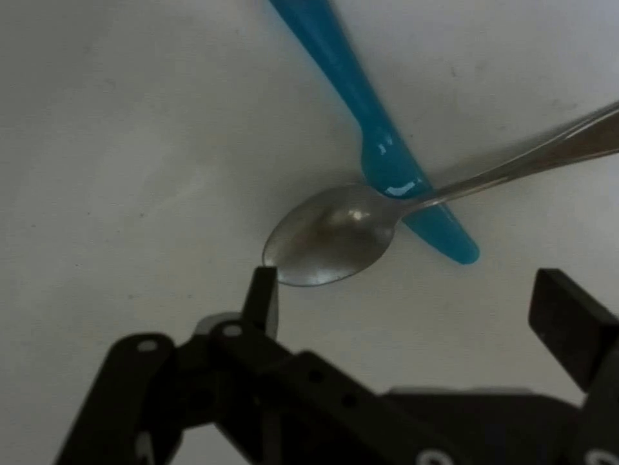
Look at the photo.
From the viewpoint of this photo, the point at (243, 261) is 225 mm away.
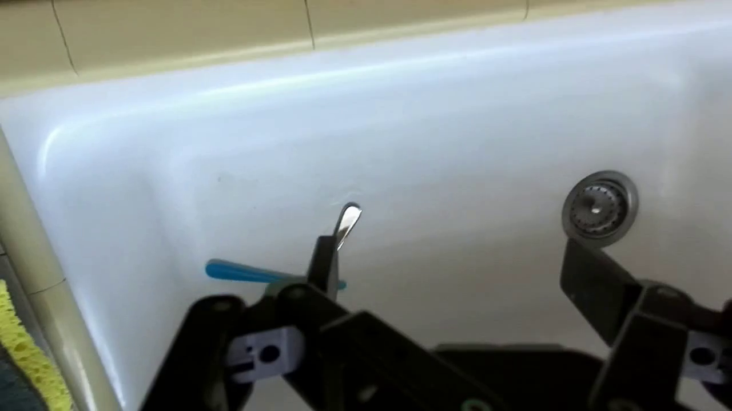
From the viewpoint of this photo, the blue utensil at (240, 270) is 514 mm away.
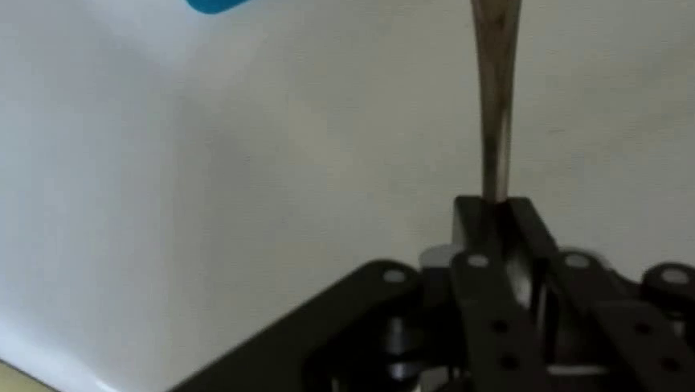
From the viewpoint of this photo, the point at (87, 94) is 302 mm away.
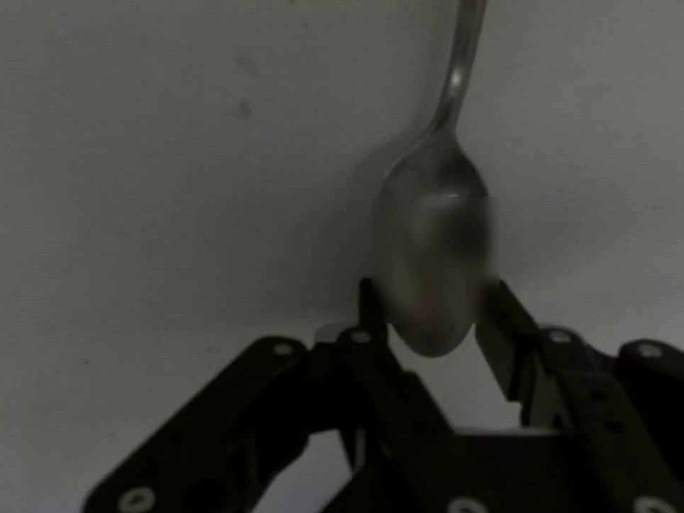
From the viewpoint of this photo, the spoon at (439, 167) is 152 mm away.
